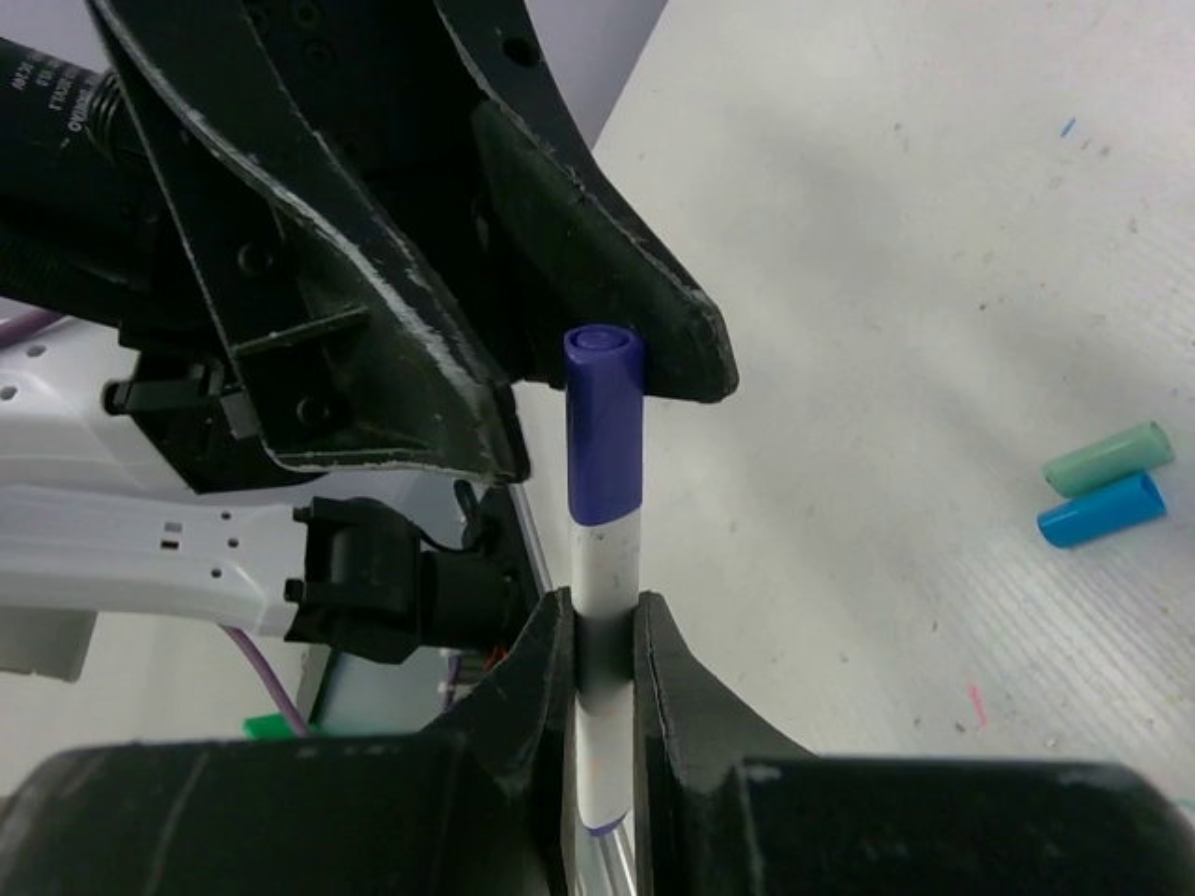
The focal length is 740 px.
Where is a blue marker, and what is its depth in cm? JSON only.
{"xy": [604, 355], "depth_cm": 10.4}
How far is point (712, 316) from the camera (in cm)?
9.8
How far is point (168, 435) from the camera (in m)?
0.251
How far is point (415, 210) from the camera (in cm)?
15.0
